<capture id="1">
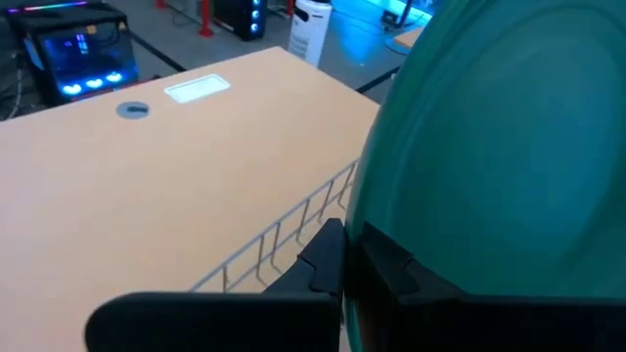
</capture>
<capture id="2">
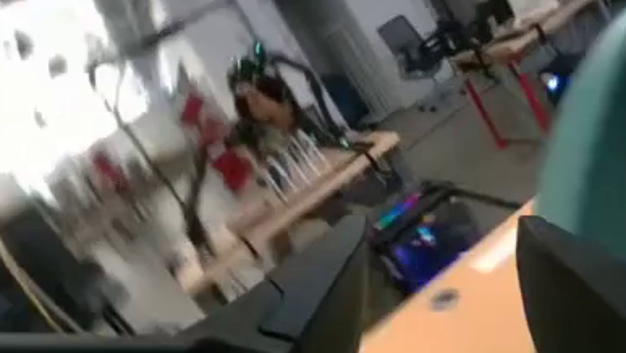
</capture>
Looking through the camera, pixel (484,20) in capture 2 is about 342.7 centimeters away.
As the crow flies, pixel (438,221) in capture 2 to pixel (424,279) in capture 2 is 27.7 centimeters.
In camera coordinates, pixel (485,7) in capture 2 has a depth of 344.6 centimeters.
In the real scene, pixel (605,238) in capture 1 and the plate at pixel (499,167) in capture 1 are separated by 7.8 centimeters, point to point.
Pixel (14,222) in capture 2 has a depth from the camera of 243.0 centimeters.
